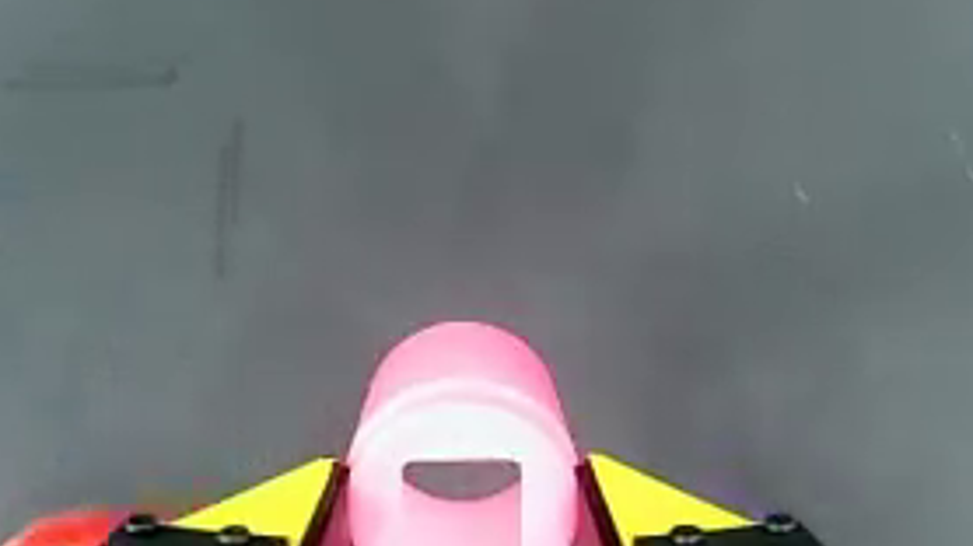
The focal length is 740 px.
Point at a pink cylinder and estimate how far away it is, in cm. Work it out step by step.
Pixel: (463, 390)
Endpoints: (351, 467), (572, 467)
Size in the image = 572 − 351 = 221 px
True size ≈ 3.4 cm
Depth = focal length × true size / size in the image = 740 × 3.4 / 221 = 11.4 cm
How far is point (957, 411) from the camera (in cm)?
19.5
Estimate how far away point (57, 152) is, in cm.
19.1
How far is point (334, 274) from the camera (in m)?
0.193
